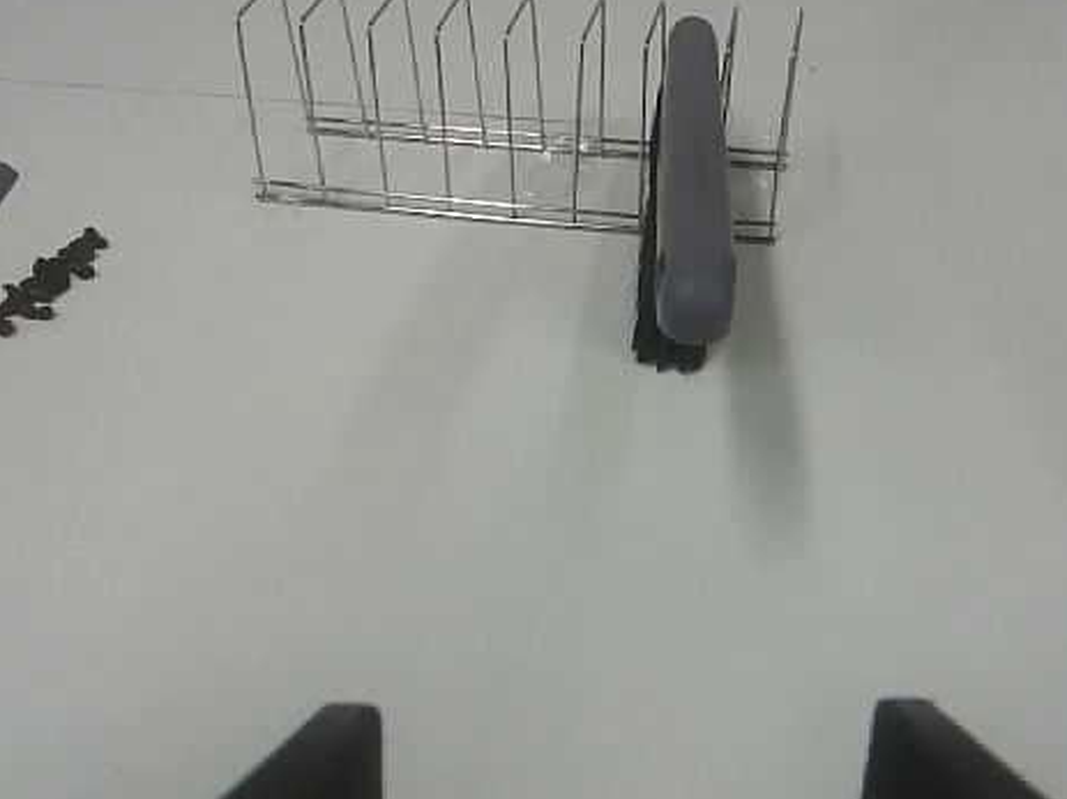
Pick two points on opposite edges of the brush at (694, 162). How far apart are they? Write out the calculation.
Real size ≈ 17.7 cm
Endpoints: (678, 369), (706, 24)
Size in pixels = √((706 − 678)² + (369 − 24)²) = 346 px
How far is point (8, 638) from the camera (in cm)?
43.7
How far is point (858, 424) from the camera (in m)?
0.531
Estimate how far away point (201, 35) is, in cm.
80.2
